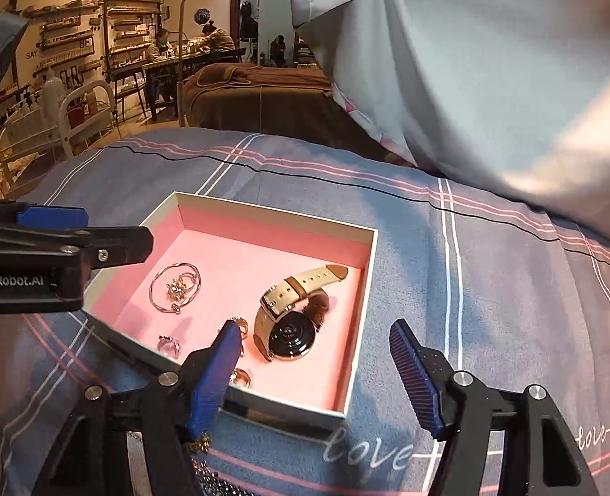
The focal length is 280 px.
Say which is nearer to the lens: point (521, 160) or point (321, 25). Reply in plain English.
Of point (521, 160) and point (321, 25), the camera is closer to point (521, 160).
quick check: point (184, 279) or point (233, 128) closer to cam? Reply in plain English.
Between point (233, 128) and point (184, 279), the nearer to the camera turns out to be point (184, 279).
Estimate depth: point (241, 311). Give it in inches. No need to be exact. Reply in plain English.
The depth of point (241, 311) is 8 inches.
Which lies at a shorter distance from the camera: point (203, 122) or point (257, 193)? Reply in plain English.
Checking point (203, 122) against point (257, 193), the one with less depth is point (257, 193).
Distance from point (257, 193) to point (184, 279) in inches? No need to be exact. Reply in plain English.
Taking depth into account, point (184, 279) and point (257, 193) are 6 inches apart.
